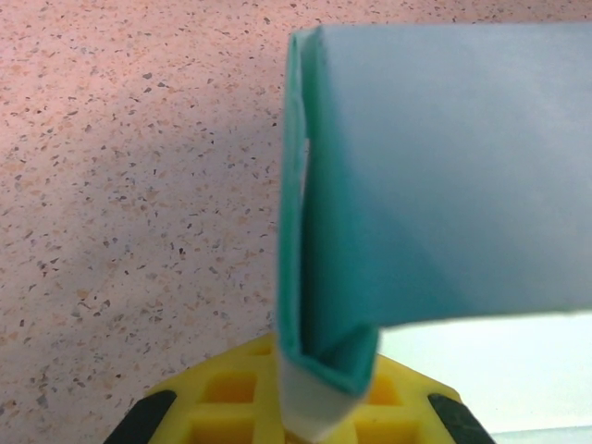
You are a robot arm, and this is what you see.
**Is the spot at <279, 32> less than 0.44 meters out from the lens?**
yes

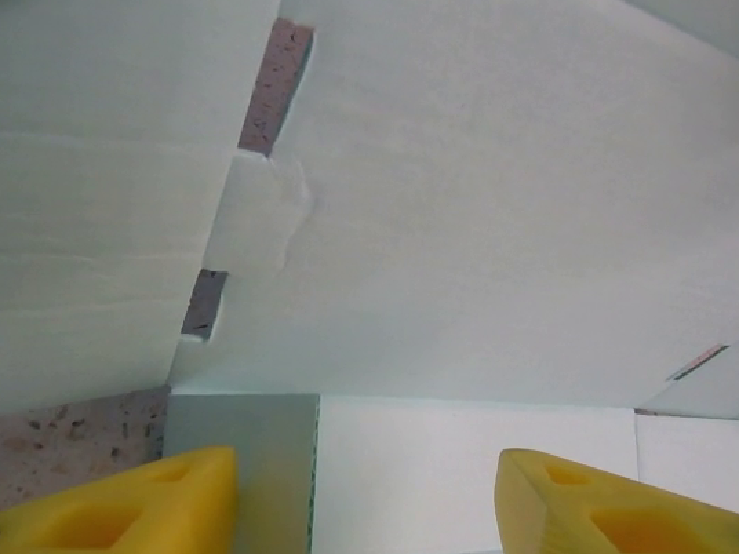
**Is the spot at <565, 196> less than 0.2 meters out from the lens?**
yes

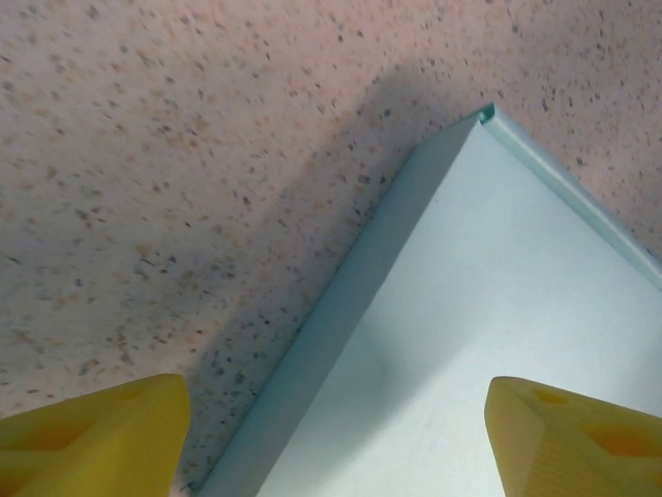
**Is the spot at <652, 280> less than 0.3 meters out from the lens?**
yes

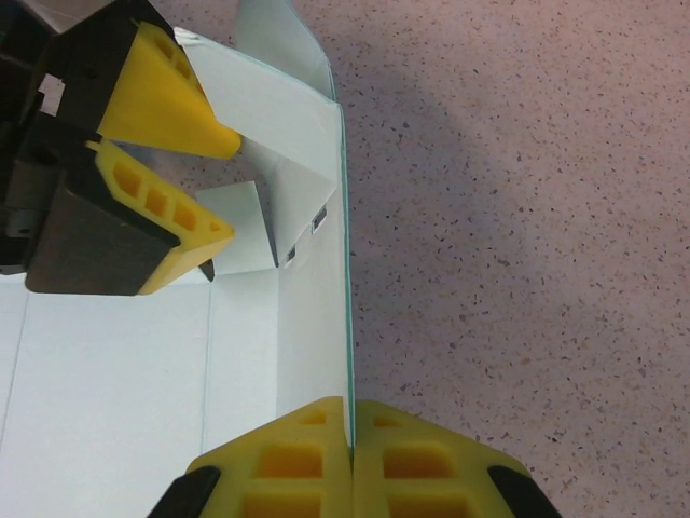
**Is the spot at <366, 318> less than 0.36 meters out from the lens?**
yes

